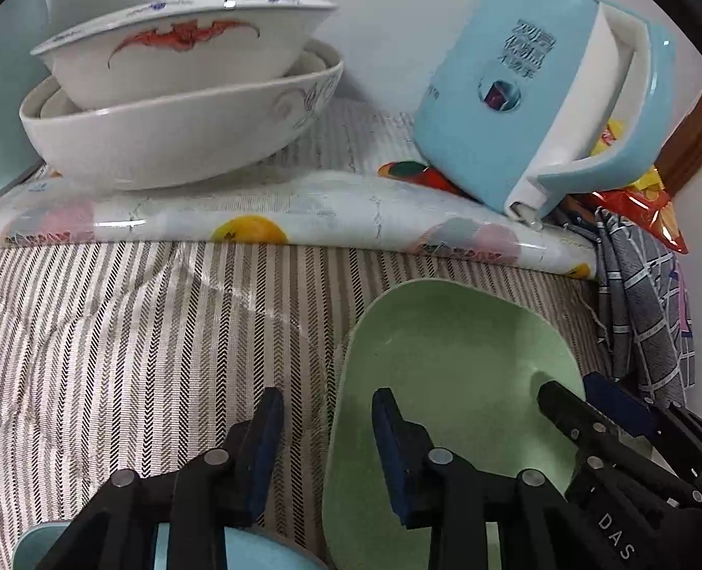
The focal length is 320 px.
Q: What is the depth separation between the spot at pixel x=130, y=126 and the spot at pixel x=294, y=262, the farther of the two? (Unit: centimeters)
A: 7.3 centimeters
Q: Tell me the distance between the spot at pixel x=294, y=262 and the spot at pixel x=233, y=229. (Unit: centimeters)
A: 3.5 centimeters
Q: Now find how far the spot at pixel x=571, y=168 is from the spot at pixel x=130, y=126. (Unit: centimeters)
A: 21.7 centimeters
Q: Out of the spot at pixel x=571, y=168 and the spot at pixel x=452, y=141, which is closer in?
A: The spot at pixel x=571, y=168
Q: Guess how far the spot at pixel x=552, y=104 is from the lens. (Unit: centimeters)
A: 14.3 centimeters
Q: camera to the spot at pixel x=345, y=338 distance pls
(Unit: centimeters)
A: 14.5 centimeters
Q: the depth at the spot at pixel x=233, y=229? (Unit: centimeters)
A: 14.0 centimeters
